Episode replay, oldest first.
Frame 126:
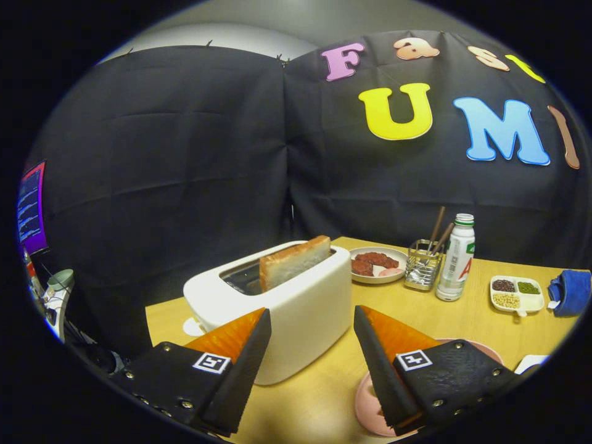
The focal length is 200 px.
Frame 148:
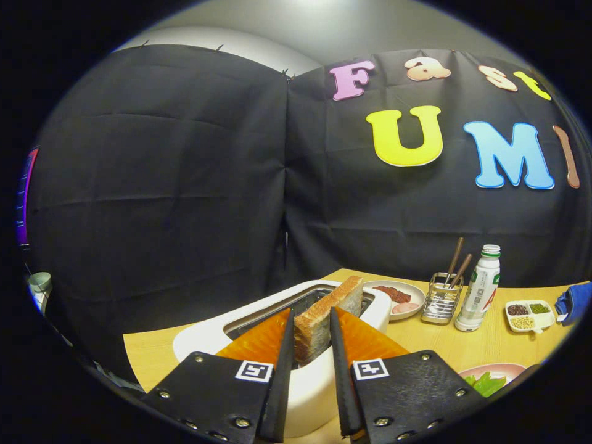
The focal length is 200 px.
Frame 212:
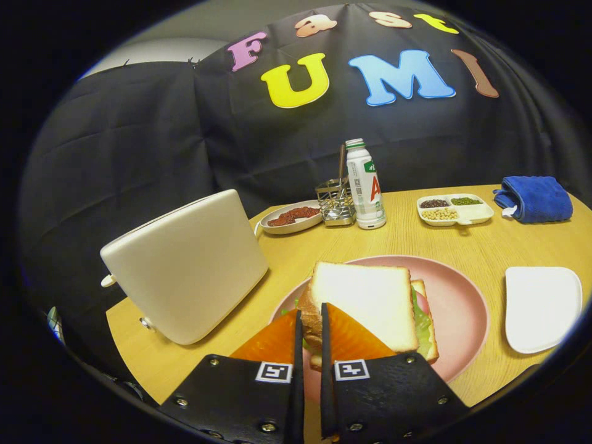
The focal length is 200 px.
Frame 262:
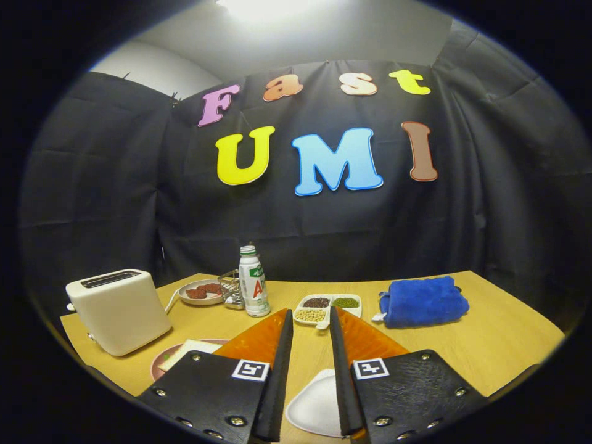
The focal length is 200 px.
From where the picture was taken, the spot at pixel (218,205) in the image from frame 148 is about 78.1 centimeters away.
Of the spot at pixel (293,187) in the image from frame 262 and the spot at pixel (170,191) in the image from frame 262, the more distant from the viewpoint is the spot at pixel (170,191) in the image from frame 262.
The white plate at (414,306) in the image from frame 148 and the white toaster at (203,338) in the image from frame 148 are 46.2 centimeters apart.
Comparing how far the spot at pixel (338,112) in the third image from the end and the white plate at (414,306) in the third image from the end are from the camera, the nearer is the white plate at (414,306) in the third image from the end.
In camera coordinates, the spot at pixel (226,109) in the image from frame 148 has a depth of 75.9 centimeters.
